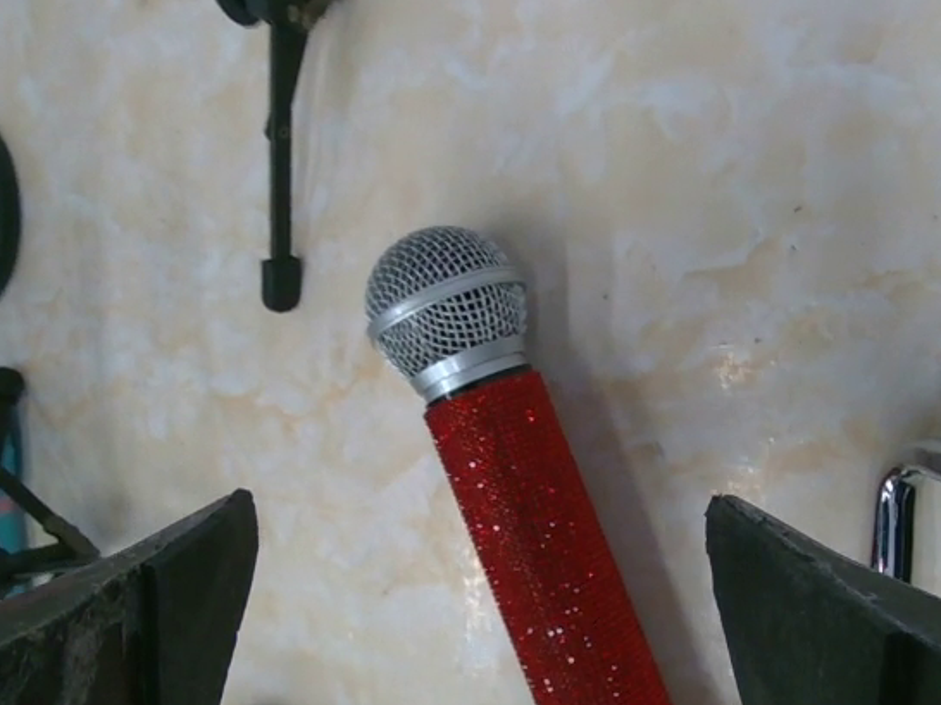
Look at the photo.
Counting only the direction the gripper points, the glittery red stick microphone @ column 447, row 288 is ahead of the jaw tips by 8.4 centimeters.
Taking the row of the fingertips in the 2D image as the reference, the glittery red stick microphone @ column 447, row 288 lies above it.
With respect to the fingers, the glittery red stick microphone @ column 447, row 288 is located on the left.
